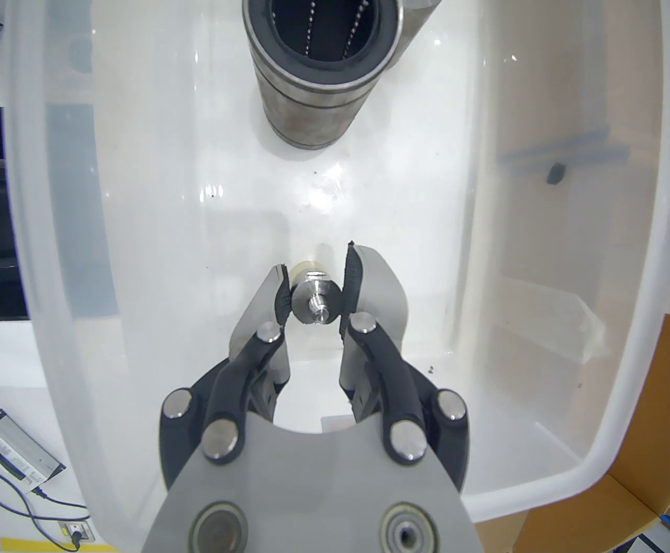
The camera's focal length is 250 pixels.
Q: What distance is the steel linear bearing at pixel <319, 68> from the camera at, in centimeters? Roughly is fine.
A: roughly 8 centimeters
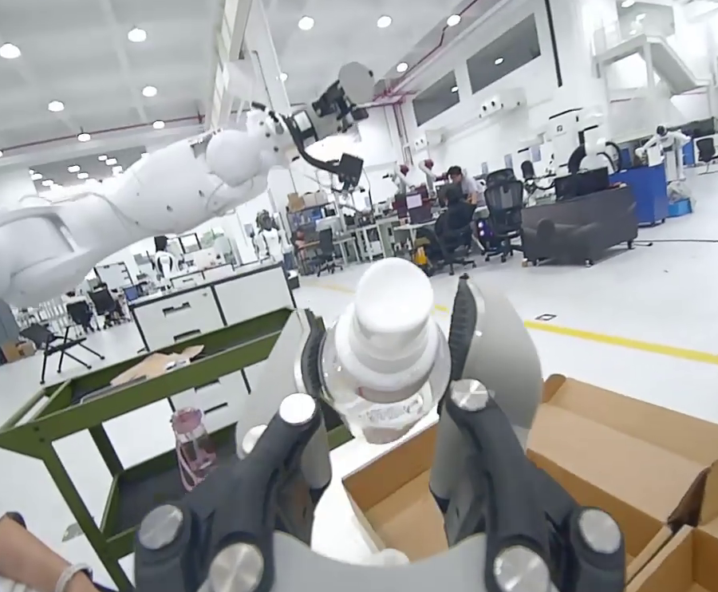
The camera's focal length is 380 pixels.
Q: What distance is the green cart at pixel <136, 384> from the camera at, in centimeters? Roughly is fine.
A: roughly 85 centimeters
